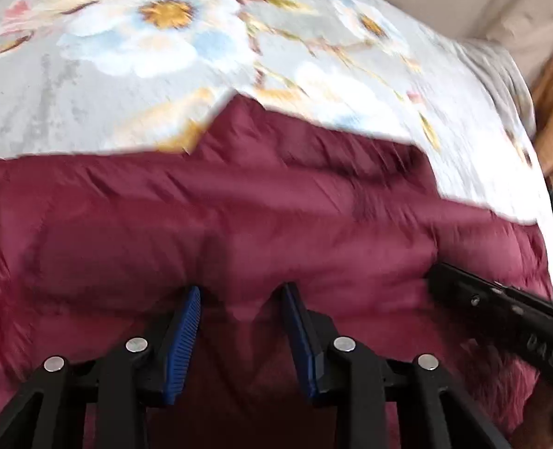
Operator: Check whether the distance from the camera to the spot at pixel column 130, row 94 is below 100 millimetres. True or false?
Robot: False
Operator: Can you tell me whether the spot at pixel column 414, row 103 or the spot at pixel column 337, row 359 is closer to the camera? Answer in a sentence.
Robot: The closer one is the spot at pixel column 337, row 359.
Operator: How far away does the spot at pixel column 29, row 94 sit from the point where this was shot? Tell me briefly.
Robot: Estimated at 160 millimetres.
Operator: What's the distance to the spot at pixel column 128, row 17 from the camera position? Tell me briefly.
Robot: Roughly 234 millimetres from the viewpoint.
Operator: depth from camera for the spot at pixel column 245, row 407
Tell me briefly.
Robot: I'd say 95 millimetres.
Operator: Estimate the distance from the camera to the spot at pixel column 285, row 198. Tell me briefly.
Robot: 142 millimetres or so.
